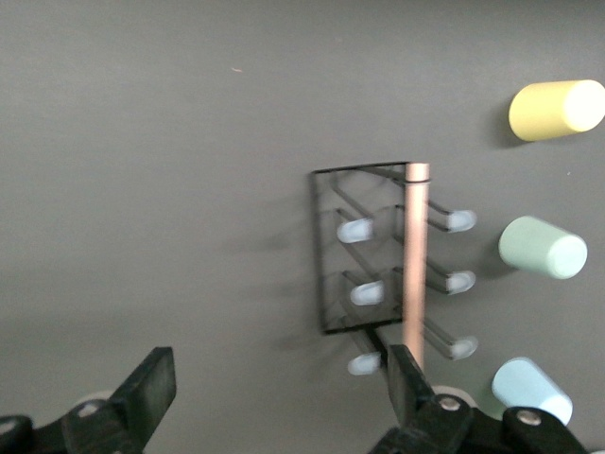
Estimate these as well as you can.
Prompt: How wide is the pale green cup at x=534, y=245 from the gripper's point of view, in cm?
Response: 6.6 cm

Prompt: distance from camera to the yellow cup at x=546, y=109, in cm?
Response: 44.0 cm

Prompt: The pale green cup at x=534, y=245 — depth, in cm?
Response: 47.3 cm

